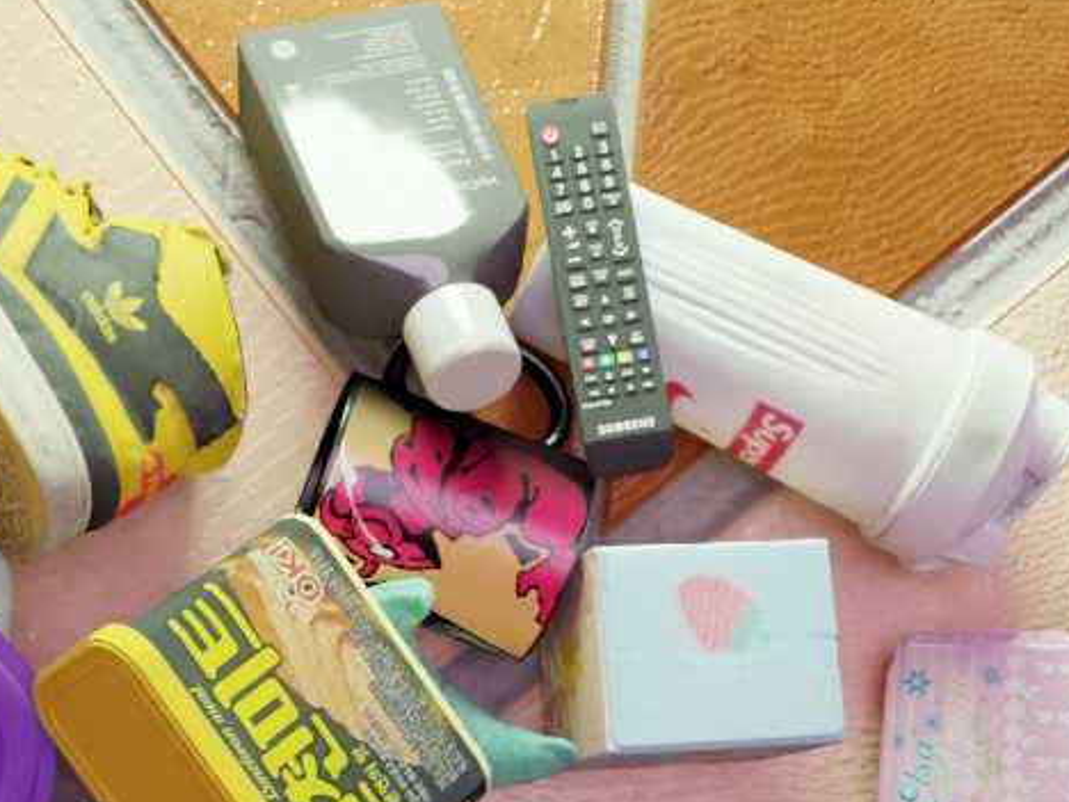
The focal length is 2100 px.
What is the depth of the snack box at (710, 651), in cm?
80.5
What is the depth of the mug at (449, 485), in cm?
80.1
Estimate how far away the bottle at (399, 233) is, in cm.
78.8
